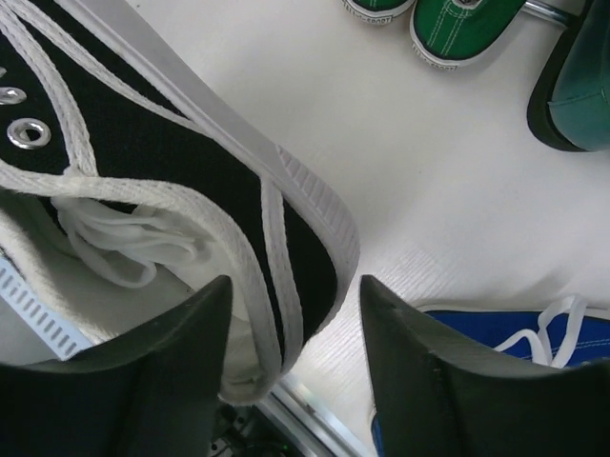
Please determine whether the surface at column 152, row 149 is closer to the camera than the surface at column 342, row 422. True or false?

True

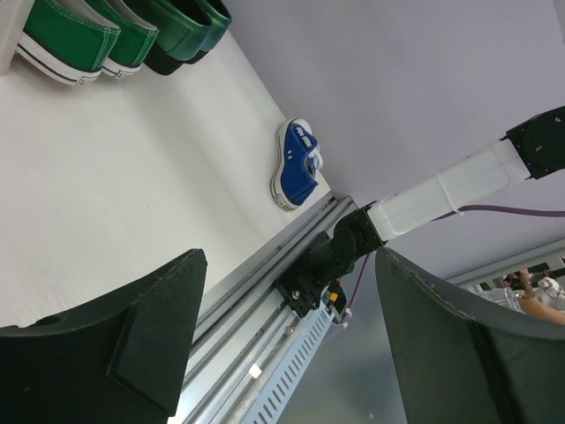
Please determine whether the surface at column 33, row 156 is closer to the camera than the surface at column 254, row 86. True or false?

True

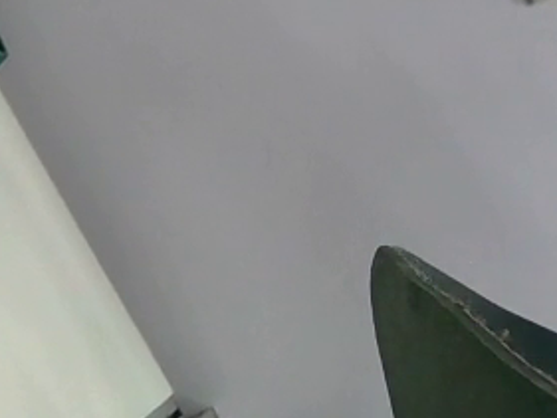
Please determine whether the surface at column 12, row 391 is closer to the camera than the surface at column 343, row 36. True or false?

True

